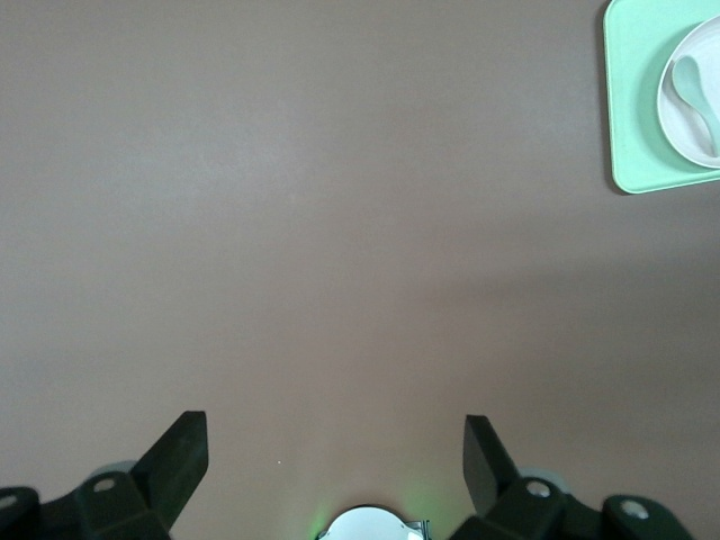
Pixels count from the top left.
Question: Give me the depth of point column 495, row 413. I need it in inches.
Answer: Approx. 27.3 inches.

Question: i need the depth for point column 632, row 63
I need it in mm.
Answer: Approx. 587 millimeters.

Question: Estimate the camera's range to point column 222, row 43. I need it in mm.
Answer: Approx. 595 millimeters.

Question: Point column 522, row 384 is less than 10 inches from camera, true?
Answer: Nope.

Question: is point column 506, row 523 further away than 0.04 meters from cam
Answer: Yep.

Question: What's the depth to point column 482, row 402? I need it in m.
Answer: Approx. 0.691 meters.

